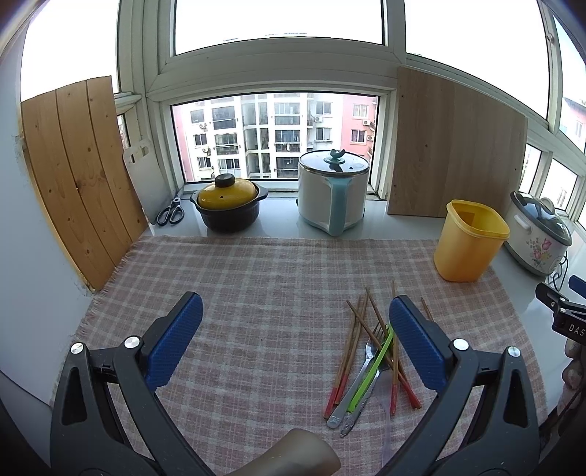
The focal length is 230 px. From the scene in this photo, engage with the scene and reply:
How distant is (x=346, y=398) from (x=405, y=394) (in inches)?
3.44

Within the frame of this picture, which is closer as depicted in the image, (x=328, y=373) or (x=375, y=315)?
(x=328, y=373)

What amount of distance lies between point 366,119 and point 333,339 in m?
0.59

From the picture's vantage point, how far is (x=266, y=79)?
1.556 ft

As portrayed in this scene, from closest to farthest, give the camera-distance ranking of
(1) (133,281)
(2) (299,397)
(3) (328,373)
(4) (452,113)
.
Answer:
1. (2) (299,397)
2. (3) (328,373)
3. (1) (133,281)
4. (4) (452,113)

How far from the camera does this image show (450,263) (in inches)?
14.50

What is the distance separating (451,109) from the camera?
43.3 centimetres

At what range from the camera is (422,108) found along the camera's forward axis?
0.45 metres

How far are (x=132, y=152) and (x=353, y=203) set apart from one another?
58.8 cm

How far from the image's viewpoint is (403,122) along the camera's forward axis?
18.73 inches

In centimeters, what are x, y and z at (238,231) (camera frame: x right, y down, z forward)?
(-13.4, 0.0, 53.9)

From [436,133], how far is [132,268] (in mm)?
838

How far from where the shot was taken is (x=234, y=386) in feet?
0.83

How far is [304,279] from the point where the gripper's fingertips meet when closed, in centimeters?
29.1

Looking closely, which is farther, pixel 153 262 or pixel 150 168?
pixel 150 168

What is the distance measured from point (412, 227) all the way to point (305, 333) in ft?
1.34

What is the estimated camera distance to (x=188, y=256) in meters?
0.46

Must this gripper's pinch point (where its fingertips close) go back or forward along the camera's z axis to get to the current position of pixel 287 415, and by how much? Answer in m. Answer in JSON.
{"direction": "forward", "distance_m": 0.090}

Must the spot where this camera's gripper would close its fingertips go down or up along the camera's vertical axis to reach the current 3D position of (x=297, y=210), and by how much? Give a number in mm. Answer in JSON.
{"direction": "up", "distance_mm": 92}

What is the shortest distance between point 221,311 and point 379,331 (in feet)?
0.87

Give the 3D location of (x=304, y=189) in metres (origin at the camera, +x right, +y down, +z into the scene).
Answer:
(0.023, -0.096, 0.515)

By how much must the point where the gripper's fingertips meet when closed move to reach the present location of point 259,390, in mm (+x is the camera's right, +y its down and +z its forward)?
(-46, 183, 119)

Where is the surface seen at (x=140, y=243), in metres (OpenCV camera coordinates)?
(-0.405, 0.031, 0.495)

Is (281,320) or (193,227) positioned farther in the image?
(193,227)

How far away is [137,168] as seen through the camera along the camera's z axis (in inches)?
19.45

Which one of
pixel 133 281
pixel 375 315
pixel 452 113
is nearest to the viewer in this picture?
pixel 375 315

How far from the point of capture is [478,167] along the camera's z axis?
0.49 m
